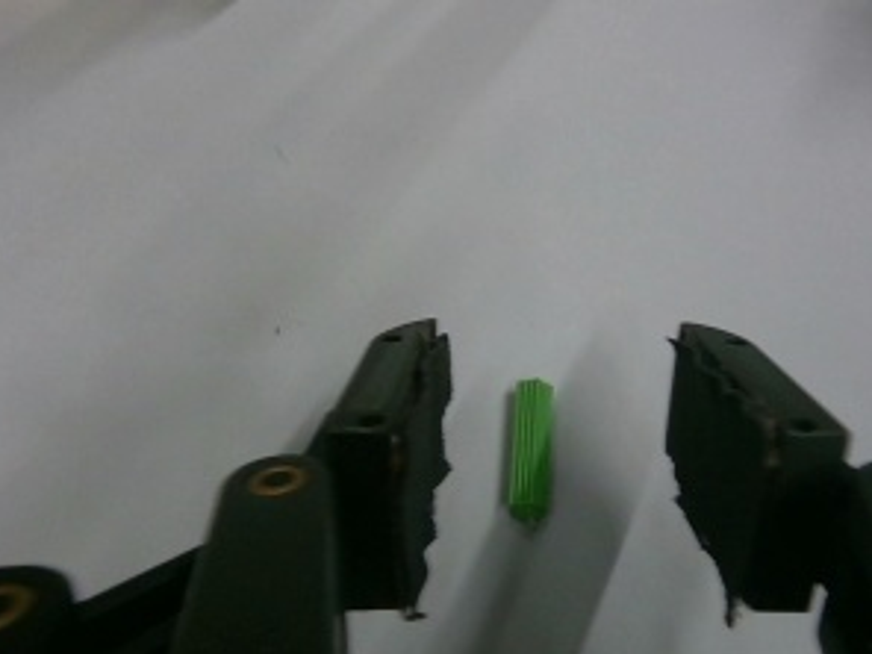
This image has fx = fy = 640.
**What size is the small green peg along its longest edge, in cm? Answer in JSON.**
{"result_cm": 2.7}

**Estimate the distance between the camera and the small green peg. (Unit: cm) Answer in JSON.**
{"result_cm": 11.5}

